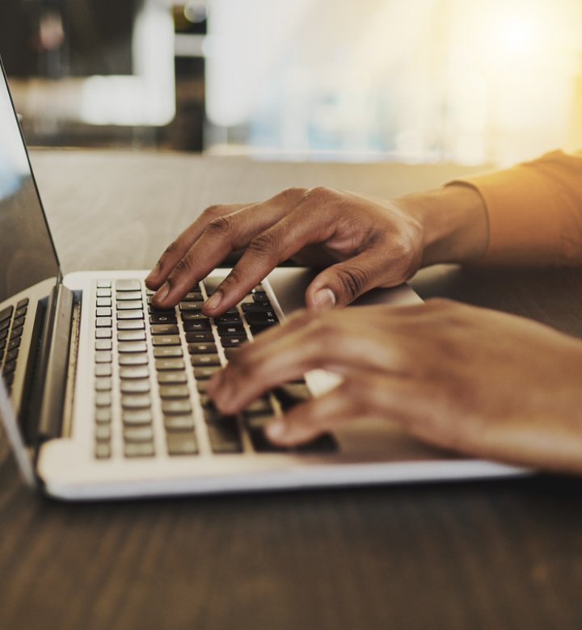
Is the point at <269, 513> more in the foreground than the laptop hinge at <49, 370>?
Yes.
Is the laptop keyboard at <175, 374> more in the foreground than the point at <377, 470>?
No.
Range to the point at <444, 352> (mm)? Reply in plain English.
The distance from the camera to the point at <444, 352> is 596 millimetres.
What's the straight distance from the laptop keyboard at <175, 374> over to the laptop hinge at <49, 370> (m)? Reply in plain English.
Going straight from the laptop keyboard at <175, 374> to the laptop hinge at <49, 370> covers 0.08 metres.
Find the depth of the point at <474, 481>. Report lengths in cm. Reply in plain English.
From the lens, the point at <474, 481> is about 59 centimetres away.
